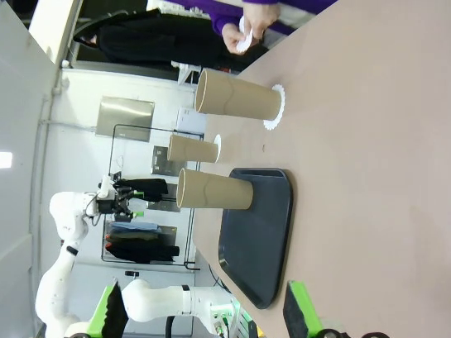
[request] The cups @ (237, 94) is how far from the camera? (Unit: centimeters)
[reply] 52.8
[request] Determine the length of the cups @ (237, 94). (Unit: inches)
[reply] 6.6
